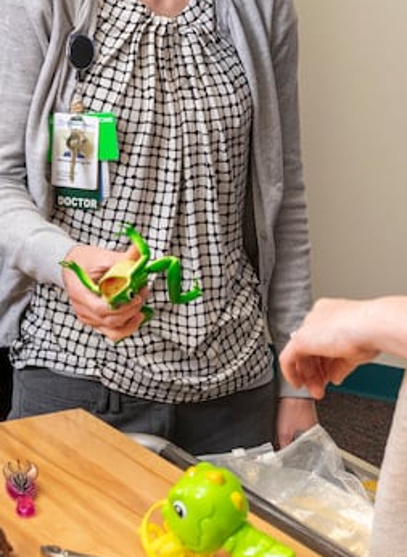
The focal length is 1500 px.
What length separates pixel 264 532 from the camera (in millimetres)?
1429

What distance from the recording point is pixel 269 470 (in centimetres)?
173

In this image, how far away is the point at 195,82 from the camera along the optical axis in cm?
195

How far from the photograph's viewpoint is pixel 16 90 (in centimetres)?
190

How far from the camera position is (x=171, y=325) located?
191 cm

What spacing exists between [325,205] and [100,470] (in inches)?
112

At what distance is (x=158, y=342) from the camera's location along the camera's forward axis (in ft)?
6.25

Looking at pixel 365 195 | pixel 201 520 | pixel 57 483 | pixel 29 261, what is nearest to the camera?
pixel 201 520

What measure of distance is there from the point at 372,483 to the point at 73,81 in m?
0.63

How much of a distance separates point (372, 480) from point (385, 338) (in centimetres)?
60

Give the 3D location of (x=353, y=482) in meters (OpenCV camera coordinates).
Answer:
(0.17, 0.23, 1.73)

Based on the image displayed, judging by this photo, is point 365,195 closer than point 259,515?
No

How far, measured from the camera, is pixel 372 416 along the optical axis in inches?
163

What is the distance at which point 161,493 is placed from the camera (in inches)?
59.2

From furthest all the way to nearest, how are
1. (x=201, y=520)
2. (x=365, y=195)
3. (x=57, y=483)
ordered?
(x=365, y=195) → (x=57, y=483) → (x=201, y=520)

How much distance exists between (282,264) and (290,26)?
0.33 meters

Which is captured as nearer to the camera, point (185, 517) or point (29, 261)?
point (185, 517)

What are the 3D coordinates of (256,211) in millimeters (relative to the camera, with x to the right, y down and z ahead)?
(72, -91, 2051)

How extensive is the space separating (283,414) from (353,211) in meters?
2.24

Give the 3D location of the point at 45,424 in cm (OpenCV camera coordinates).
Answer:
(-17, 16, 168)

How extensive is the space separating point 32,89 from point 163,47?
178mm

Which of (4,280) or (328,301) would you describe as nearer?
(328,301)

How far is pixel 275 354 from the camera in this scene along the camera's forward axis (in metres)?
2.27
